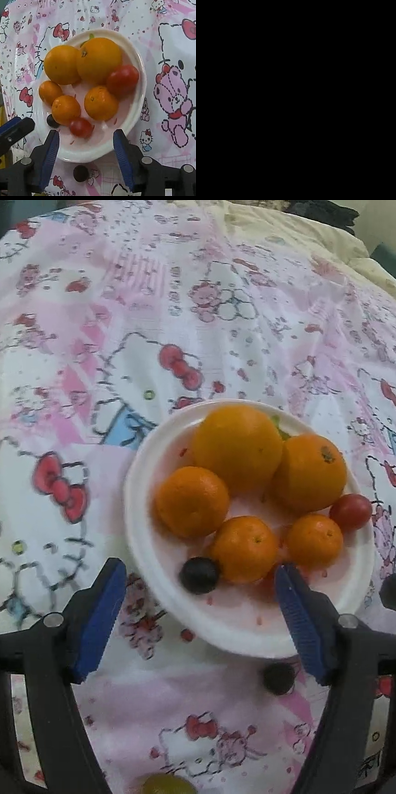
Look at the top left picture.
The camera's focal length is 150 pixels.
Q1. How wide must the gripper open to fit around the small red tomato at 81,127?
A1. Approximately 3.3 cm

Q2. Measure the straight-line distance from the small red tomato at 81,127 to the dark grape at 52,121.
A2. Approximately 6.4 cm

